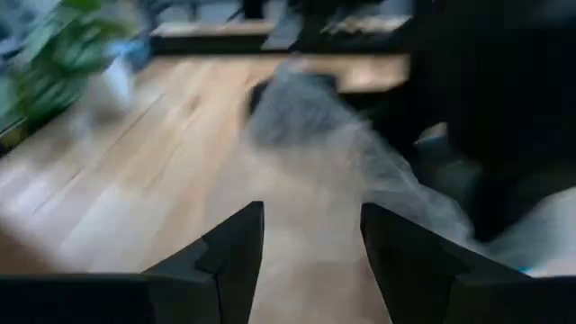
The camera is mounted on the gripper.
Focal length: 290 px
In camera coordinates, point (202, 82) has a depth of 51.8 cm.
In camera coordinates, point (195, 136) has a depth of 39.6 cm.
In camera coordinates, point (369, 292) has a depth of 22.1 cm.
In camera coordinates, point (402, 247) has a depth of 7.7 cm.
In camera coordinates, point (5, 170) has a depth of 37.2 cm.
